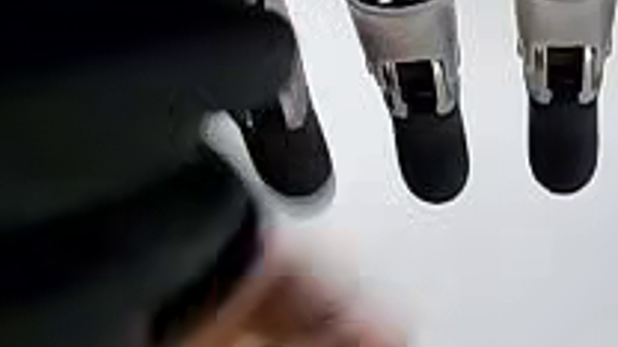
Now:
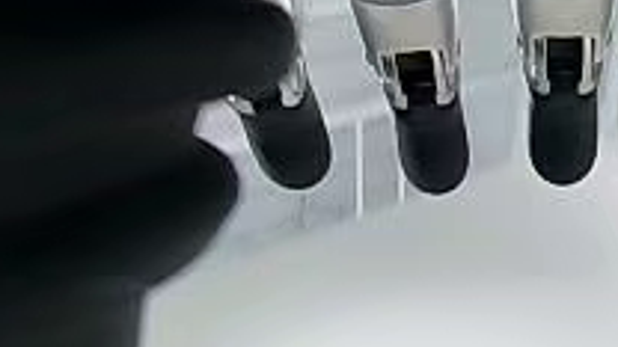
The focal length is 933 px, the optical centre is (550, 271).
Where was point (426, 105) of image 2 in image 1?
on the gripper
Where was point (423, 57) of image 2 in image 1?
on the gripper
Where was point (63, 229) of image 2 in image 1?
on the gripper
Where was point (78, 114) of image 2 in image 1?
on the gripper
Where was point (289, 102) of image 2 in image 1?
on the gripper
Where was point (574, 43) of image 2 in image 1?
on the gripper
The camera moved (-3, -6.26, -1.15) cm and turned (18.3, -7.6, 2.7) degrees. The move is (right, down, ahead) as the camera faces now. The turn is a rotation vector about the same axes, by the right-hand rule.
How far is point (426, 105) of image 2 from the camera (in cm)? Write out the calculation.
Match in image 1: it moves with the camera, so can't triangulate
Estimated depth ≈ 18.4 cm
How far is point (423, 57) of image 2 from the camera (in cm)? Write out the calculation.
Match in image 1: it moves with the camera, so can't triangulate
Estimated depth ≈ 17.0 cm
